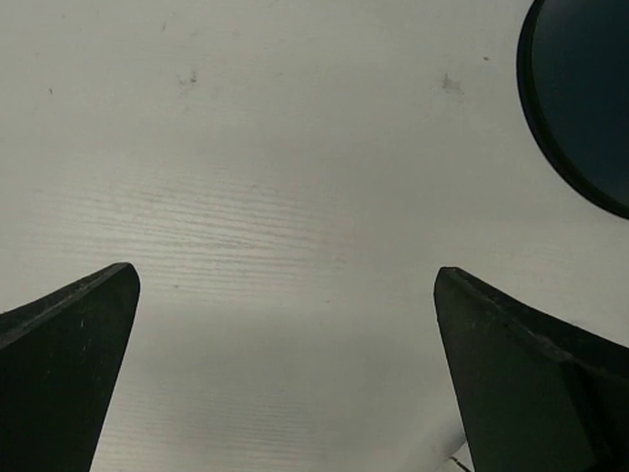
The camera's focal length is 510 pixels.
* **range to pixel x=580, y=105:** 0.346 meters
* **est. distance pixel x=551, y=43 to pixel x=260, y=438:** 0.338 meters
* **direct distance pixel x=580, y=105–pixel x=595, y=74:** 0.026 meters
